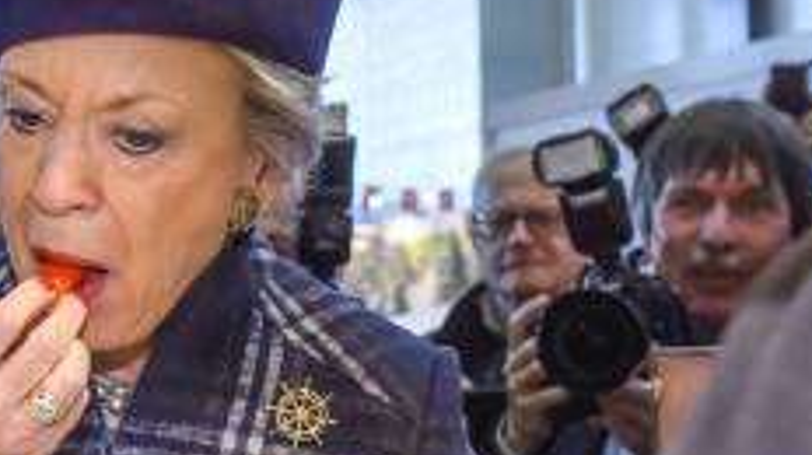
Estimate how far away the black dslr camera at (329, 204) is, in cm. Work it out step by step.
Edge pixels: (344, 104), (318, 278)
Physical size ≈ 22.2 cm
Apparent size = √((344 - 318)² + (278 - 104)²) = 176 px
Focal length ≈ 2030 px
Distance from the camera = focal length × physical size / apparent size = 2030 × 22.2 / 176 = 256.1 cm
